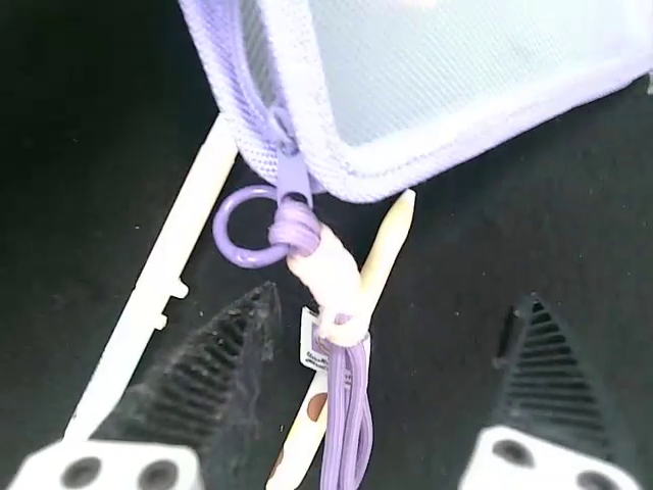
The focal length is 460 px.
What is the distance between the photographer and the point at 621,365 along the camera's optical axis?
9.26 inches

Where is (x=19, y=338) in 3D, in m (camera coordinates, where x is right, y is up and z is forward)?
(-0.106, -0.034, 0.162)

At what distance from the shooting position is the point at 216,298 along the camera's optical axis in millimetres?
178

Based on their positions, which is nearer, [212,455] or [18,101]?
[212,455]

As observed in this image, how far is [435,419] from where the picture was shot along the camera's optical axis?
210mm

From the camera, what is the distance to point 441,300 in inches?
8.05

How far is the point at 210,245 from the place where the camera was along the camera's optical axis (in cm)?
17.5

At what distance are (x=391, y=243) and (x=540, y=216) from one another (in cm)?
7.8

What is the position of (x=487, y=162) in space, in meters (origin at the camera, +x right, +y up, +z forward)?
(0.073, 0.034, 0.203)

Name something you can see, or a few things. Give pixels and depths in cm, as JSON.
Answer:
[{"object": "beige pencil", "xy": [388, 251], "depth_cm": 18.6}]

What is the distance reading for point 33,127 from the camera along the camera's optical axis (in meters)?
0.16

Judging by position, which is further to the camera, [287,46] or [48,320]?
[48,320]

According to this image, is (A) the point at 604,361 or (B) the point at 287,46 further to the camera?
(A) the point at 604,361

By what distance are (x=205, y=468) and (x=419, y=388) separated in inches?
5.77

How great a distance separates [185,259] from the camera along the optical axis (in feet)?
0.55

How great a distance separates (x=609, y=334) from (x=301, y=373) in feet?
0.52

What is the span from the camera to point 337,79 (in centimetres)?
16.6

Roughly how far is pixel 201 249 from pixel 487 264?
0.12m
